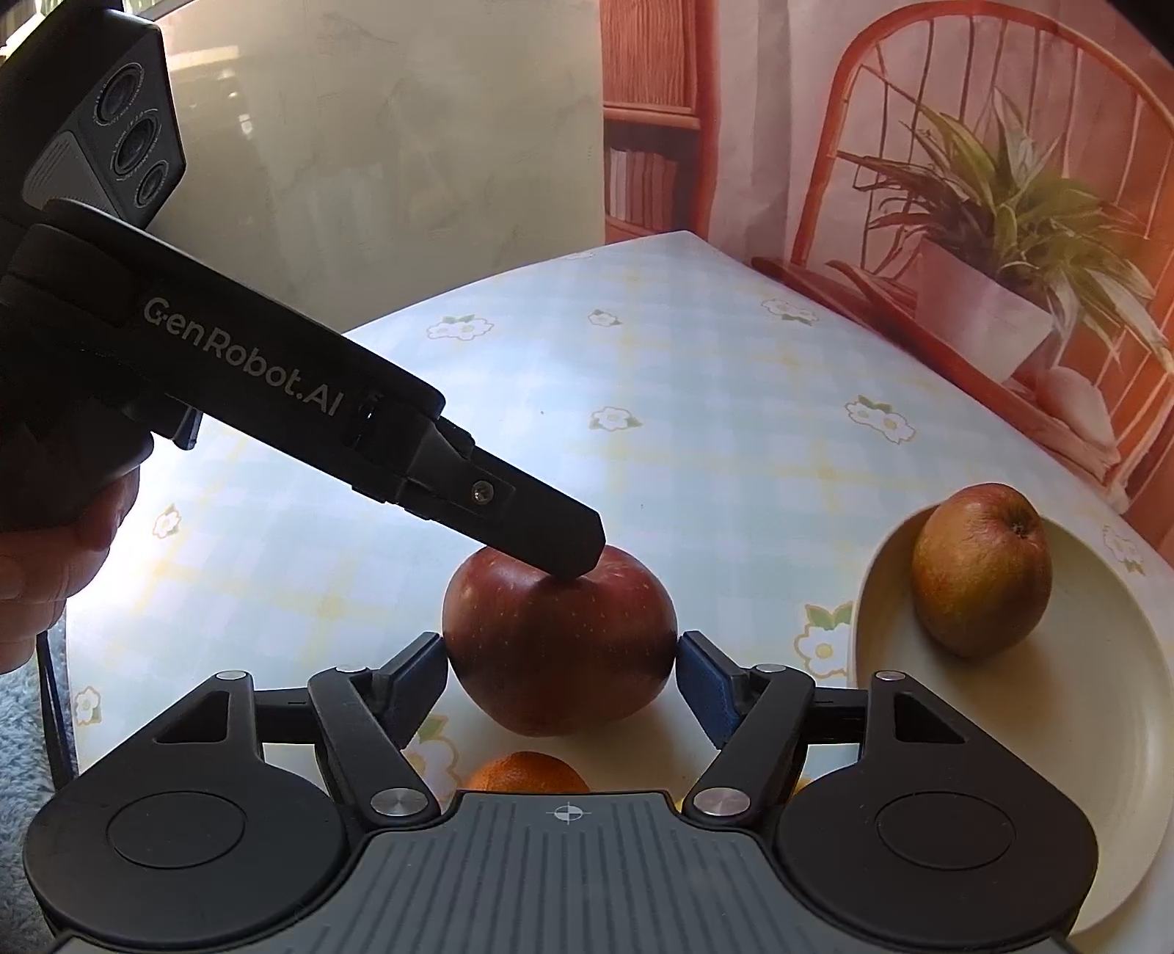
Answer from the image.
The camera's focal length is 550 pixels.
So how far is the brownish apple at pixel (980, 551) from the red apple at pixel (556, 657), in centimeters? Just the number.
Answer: 15.5
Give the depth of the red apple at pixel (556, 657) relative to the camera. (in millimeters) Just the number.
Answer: 116
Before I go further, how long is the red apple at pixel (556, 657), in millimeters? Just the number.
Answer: 55
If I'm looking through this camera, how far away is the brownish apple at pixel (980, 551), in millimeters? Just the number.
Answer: 153
